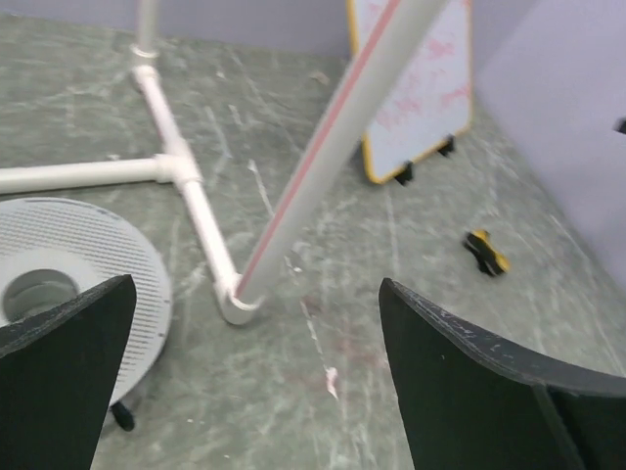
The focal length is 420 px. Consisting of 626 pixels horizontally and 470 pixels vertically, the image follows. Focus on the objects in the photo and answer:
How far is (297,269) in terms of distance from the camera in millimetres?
506

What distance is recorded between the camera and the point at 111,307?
0.122 m

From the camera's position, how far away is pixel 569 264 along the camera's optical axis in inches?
29.16

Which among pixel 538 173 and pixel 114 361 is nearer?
pixel 114 361

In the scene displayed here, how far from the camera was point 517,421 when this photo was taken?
0.068m

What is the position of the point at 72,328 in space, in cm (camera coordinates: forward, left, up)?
(9.8, 5.9, -2.3)

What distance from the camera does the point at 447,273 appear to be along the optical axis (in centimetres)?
60.7

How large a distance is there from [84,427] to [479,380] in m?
0.097

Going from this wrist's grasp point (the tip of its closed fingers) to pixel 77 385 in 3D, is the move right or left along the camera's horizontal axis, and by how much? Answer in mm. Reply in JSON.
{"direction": "left", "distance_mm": 39}

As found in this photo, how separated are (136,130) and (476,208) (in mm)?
544

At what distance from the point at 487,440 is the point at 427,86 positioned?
0.690m

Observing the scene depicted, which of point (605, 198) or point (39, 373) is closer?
point (39, 373)

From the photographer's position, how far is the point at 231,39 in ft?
2.376

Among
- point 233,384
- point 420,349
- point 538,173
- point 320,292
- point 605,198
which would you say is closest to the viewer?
point 420,349

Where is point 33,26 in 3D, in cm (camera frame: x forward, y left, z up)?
(55.7, 39.3, 29.4)

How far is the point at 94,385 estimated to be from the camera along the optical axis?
0.362 ft

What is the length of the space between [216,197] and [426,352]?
44.5cm

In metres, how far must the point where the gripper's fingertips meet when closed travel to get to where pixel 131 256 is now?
0.254

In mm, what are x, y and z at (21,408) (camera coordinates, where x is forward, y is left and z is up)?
(77, 57, -34)

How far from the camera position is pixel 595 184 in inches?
32.45

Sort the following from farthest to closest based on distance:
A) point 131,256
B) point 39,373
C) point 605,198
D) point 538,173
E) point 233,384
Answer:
point 538,173, point 605,198, point 233,384, point 131,256, point 39,373

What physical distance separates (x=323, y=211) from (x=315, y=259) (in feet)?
0.267

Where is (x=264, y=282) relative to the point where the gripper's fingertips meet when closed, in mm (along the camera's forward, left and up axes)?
(215, 22, -23)

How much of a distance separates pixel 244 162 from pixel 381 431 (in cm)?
36.8

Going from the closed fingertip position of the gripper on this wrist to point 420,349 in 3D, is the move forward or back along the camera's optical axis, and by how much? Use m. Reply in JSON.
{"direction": "back", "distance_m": 0.038}

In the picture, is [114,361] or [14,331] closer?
[14,331]

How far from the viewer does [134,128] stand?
1.728 ft
